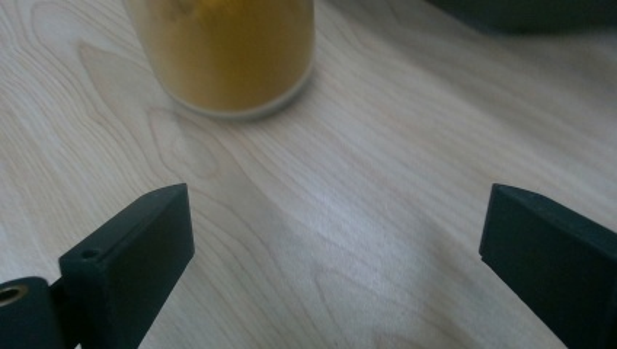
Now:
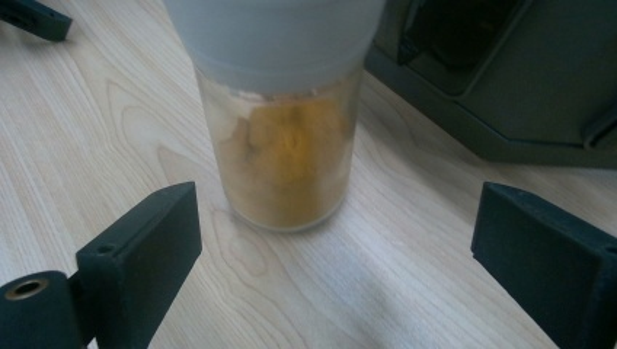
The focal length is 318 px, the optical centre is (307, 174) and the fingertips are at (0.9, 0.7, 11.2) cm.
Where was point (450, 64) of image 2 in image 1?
out of view
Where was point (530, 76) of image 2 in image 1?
out of view
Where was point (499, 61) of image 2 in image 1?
out of view
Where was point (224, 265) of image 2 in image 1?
[164, 169]
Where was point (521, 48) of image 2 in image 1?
out of view
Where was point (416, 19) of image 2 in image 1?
out of view
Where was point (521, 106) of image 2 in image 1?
out of view
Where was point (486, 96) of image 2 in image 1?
out of view
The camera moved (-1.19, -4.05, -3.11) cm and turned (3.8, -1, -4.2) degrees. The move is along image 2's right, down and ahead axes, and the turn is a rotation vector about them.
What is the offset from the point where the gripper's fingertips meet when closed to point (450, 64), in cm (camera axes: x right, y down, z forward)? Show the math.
Match in image 1: out of view, so can't triangulate
Depth: about 14.8 cm
Right of the camera = (x - centre x) * depth / focal length = (450 - 307) * 14.8 / 318 = 6.7 cm
Down from the camera = (y - centre y) * depth / focal length = (64 - 174) * 14.8 / 318 = -5.1 cm
Offset = (right, down, depth) - fingertips = (6.7, -5.1, 14.8) - (0.9, 0.7, 11.2) = (5.8, -5.8, 3.6) cm
If I closed now, would that point be between the fingertips? no
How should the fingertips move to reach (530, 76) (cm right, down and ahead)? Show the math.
Match in image 1: out of view, so can't triangulate
Depth: about 12.6 cm
Right of the camera = (x - centre x) * depth / focal length = (530 - 307) * 12.6 / 318 = 8.8 cm
Down from the camera = (y - centre y) * depth / focal length = (76 - 174) * 12.6 / 318 = -3.9 cm
Offset = (right, down, depth) - fingertips = (8.8, -3.9, 12.6) - (0.9, 0.7, 11.2) = (7.9, -4.6, 1.4) cm
If I closed now, would that point be between the fingertips? no
